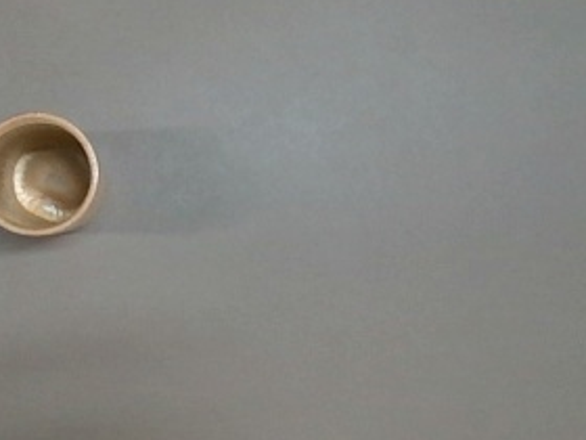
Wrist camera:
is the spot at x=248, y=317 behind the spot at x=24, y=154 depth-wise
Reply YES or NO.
YES
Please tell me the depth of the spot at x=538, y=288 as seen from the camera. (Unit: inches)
27.9 inches
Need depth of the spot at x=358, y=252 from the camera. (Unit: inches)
26.9 inches
